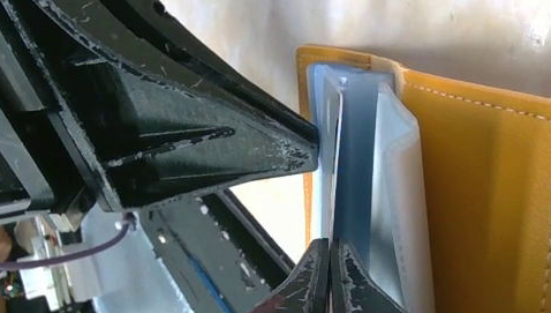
1. I'm wondering how far the surface at (534,124) is from the surface at (83,240). Measure in cm.
90.8cm
2. Based on this photo, what's the distance between the surface at (404,275) and the card holder at (502,222) in cm?
2.8cm
